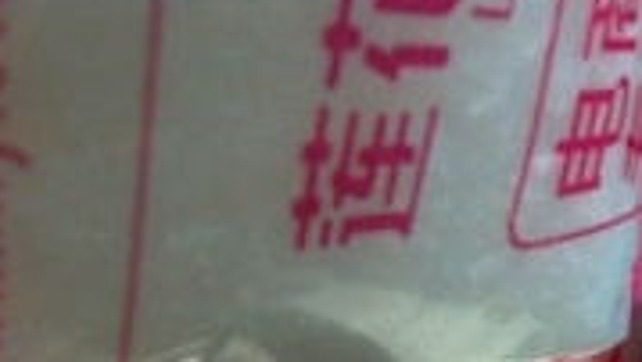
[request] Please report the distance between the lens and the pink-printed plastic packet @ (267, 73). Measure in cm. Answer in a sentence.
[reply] It's about 5.1 cm away.
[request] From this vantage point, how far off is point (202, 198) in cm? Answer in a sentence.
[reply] It's about 5.4 cm away.
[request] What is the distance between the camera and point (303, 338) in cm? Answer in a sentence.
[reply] Point (303, 338) sits about 6.2 cm away.
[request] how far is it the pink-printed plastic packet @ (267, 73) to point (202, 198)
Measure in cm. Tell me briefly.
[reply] Roughly 0.9 cm.
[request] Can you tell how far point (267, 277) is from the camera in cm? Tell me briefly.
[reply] Close to 5.8 cm.
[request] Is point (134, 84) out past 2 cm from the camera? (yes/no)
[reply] Yes
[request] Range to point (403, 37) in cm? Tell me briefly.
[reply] Approximately 5.2 cm.
